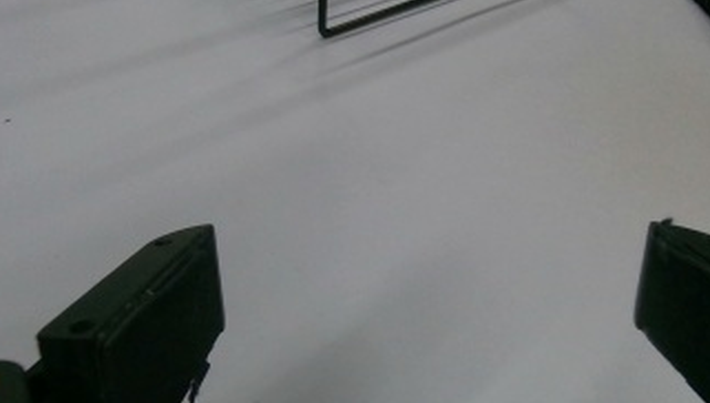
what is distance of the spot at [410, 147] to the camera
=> 8 inches
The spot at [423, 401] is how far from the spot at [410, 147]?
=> 4 inches
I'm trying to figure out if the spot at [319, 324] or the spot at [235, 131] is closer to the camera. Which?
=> The spot at [319, 324]
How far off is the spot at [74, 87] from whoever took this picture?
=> 8 inches
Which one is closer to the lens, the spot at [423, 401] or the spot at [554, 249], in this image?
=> The spot at [423, 401]
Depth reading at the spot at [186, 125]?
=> 8 inches
